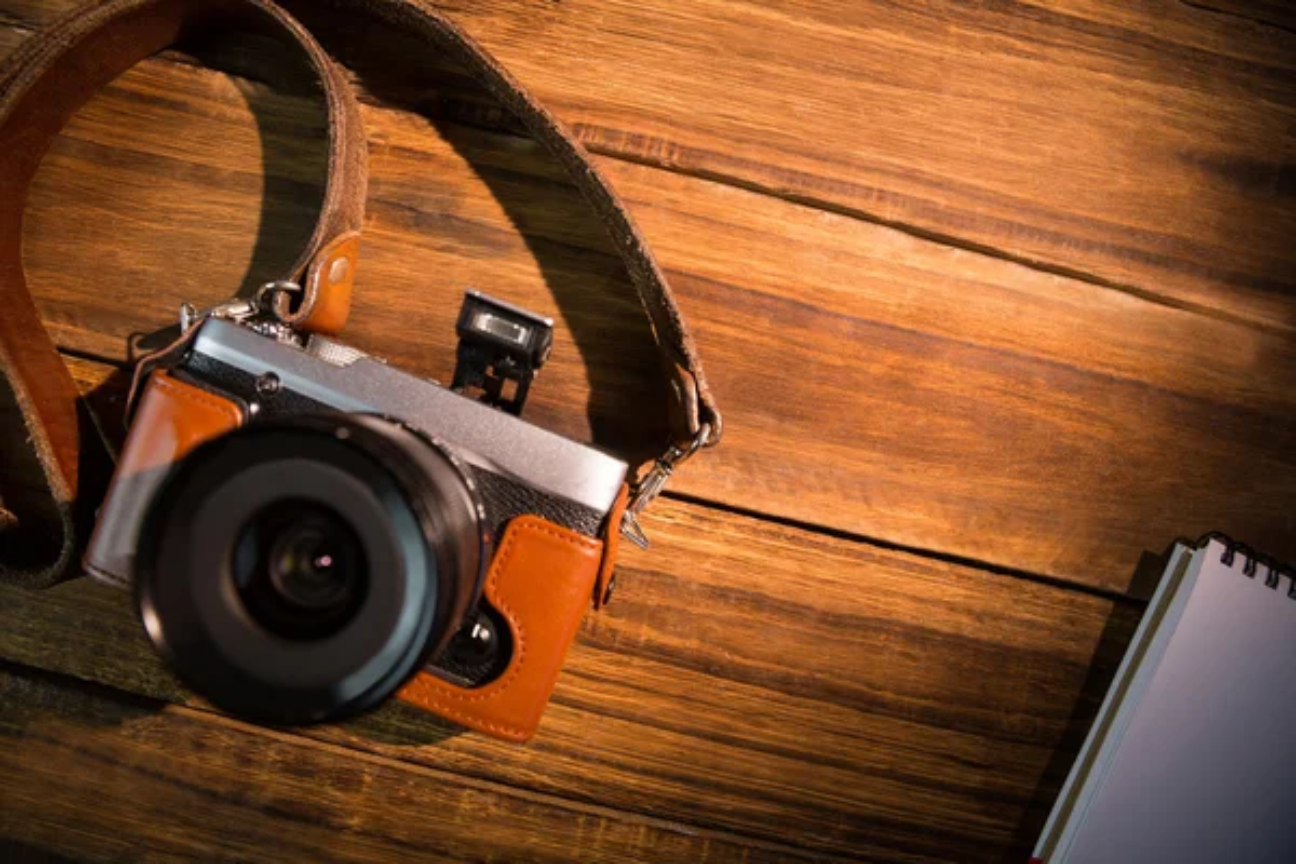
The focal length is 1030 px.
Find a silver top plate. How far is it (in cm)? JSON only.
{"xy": [428, 413], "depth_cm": 24.8}
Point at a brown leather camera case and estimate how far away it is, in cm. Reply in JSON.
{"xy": [534, 621], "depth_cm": 25.4}
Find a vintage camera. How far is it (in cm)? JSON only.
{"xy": [359, 525], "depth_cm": 21.5}
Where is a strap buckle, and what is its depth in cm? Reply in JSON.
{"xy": [657, 484], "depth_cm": 29.5}
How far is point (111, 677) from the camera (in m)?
0.314
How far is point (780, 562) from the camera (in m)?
0.317
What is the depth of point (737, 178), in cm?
30.8
